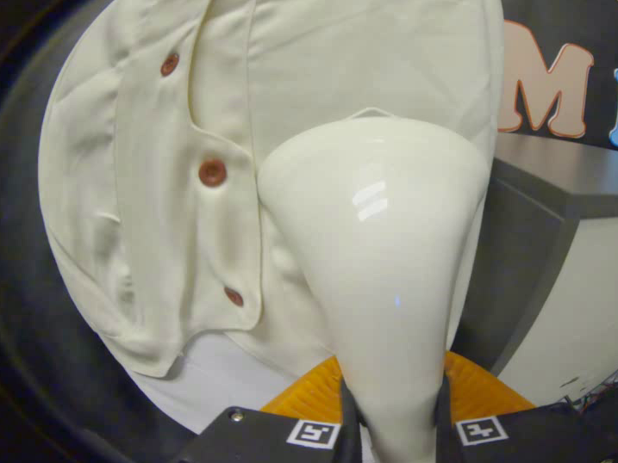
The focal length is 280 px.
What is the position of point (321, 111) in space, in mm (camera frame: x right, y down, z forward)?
(2, -66, 125)

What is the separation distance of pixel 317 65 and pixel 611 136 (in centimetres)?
86.8

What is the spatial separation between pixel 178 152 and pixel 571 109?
2.503 ft

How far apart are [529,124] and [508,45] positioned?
8.57 inches

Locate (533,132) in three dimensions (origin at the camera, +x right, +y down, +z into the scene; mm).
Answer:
(469, -267, 440)

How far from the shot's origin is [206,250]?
0.155 meters

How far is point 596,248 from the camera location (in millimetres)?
108

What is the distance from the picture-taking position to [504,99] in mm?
412

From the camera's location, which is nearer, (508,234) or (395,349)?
(395,349)

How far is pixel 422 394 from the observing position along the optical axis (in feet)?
0.267

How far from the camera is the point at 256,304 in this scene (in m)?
0.159

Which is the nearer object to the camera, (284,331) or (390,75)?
(390,75)

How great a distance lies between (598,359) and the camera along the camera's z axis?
0.210 m

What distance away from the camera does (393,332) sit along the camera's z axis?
0.290 ft

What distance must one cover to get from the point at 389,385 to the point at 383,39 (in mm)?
175

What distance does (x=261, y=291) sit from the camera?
16.0 cm

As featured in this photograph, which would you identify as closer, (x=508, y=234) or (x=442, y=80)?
(x=442, y=80)

